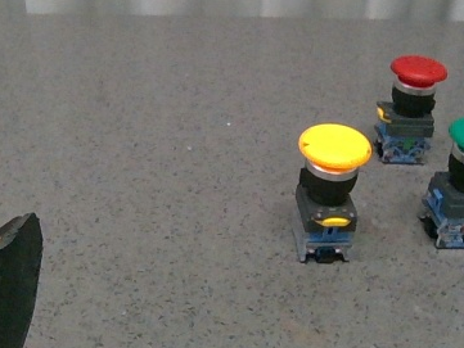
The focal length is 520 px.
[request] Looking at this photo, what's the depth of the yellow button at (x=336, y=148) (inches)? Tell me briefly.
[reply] Estimated at 10.8 inches.
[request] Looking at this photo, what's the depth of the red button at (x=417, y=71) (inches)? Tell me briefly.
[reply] Estimated at 14.0 inches.
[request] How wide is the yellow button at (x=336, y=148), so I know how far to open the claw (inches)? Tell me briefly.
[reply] Maybe 1.5 inches.
